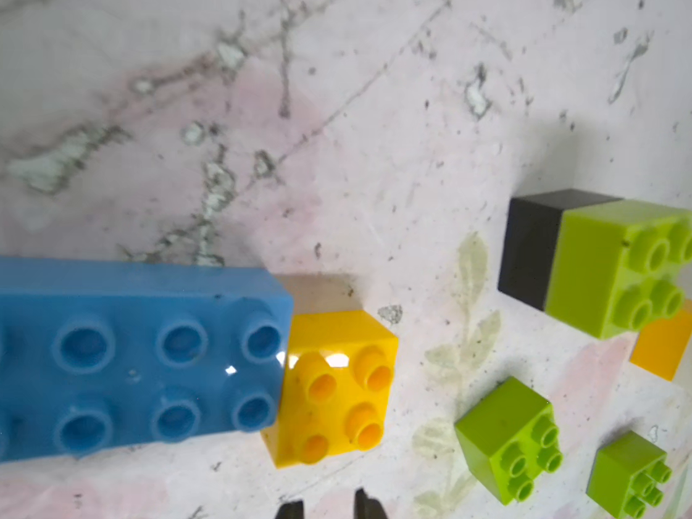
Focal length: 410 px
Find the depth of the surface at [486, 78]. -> The camera is 0.123 meters from the surface at [486, 78].
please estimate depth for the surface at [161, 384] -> The surface at [161, 384] sits about 0.079 meters away.
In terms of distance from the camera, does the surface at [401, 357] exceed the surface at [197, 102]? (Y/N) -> Y
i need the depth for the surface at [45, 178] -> Approximately 0.079 meters.
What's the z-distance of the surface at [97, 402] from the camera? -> It's roughly 0.072 meters from the lens.
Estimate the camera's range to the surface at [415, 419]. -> I'd say 0.148 meters.
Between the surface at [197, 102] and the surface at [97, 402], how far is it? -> ~0.059 meters
